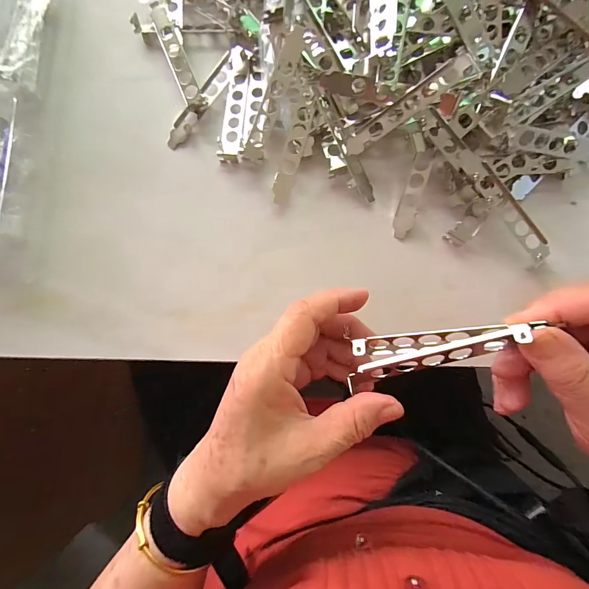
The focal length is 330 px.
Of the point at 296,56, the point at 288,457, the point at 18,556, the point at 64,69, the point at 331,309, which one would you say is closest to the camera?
the point at 288,457

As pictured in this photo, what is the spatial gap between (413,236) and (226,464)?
0.244 metres

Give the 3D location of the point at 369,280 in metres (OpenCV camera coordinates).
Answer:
(0.070, -0.013, 0.304)

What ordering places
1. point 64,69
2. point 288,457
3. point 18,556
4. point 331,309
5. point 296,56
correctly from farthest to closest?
1. point 18,556
2. point 64,69
3. point 296,56
4. point 331,309
5. point 288,457

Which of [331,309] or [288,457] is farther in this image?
[331,309]

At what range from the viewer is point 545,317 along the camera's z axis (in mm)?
176

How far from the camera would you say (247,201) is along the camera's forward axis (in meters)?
0.311

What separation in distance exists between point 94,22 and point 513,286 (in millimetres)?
494

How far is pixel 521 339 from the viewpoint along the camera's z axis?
17.4 centimetres

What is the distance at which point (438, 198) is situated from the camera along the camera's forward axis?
0.997ft

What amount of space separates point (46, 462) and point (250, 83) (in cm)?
67.5

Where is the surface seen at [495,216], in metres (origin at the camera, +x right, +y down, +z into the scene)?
(0.178, -0.069, 0.289)

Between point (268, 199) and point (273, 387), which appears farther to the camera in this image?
point (268, 199)

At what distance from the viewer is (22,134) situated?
1.058ft

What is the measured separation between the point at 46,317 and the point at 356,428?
301 mm

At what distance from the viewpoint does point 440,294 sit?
0.298 metres

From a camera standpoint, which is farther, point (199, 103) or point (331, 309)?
point (199, 103)

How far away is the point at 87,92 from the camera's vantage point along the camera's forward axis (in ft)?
1.107

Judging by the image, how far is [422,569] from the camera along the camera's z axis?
0.190m

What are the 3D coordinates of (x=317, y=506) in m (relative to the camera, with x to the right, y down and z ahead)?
(0.022, 0.203, 0.313)

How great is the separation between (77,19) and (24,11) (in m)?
0.046

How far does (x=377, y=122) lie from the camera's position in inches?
11.49

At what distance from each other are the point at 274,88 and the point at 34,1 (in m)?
0.272
